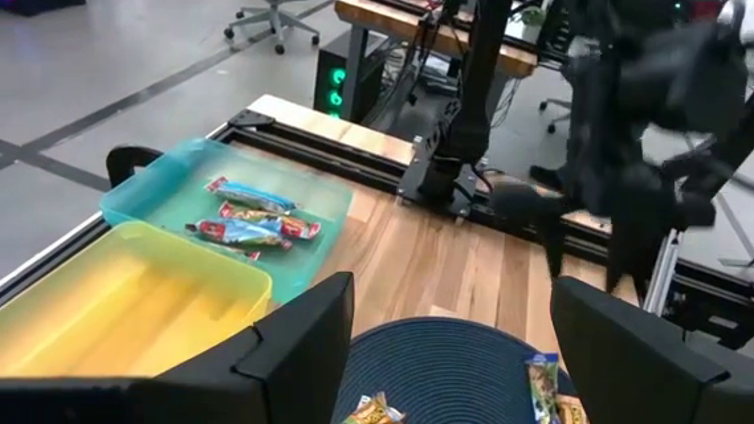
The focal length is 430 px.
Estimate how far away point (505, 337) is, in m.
0.582
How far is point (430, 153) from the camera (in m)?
0.721
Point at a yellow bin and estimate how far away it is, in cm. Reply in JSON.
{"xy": [147, 298], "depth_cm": 49.6}
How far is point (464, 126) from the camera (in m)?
0.646
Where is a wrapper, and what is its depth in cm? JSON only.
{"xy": [232, 191], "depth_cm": 64.6}
